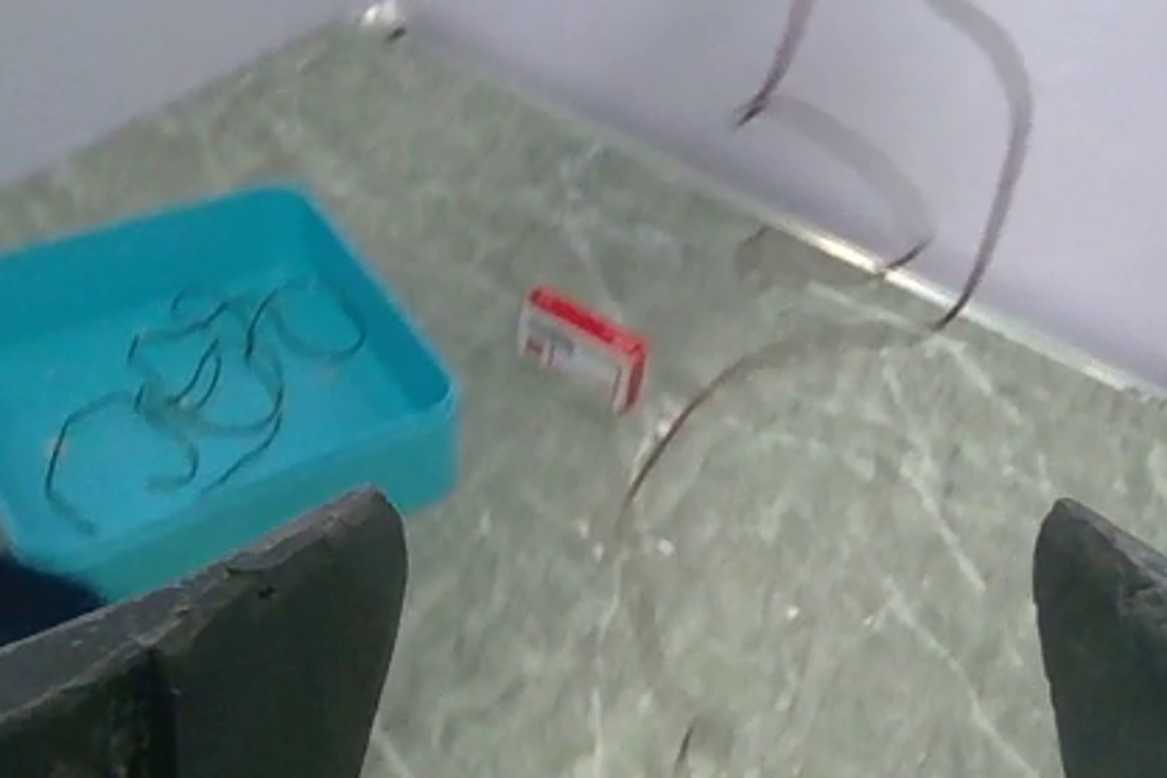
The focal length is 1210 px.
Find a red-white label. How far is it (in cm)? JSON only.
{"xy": [572, 340], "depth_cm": 62.0}
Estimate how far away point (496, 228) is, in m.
0.714
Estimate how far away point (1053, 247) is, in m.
0.757
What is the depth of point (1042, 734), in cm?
53.9
